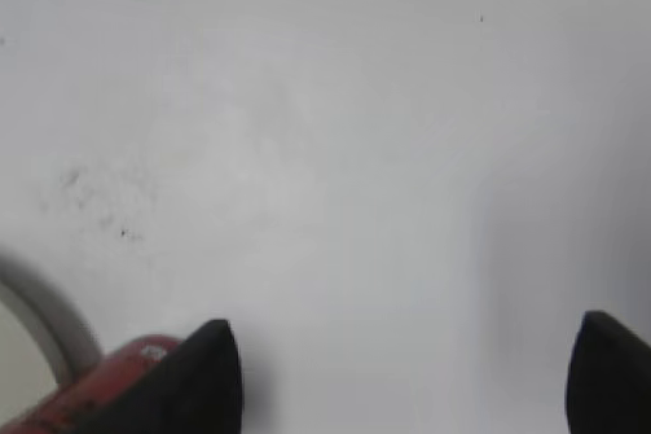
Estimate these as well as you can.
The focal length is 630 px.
Is 8.5 cm more than the distance from the fingertips to the can seen at (x=73, y=404)? Reply YES or NO. Answer: NO
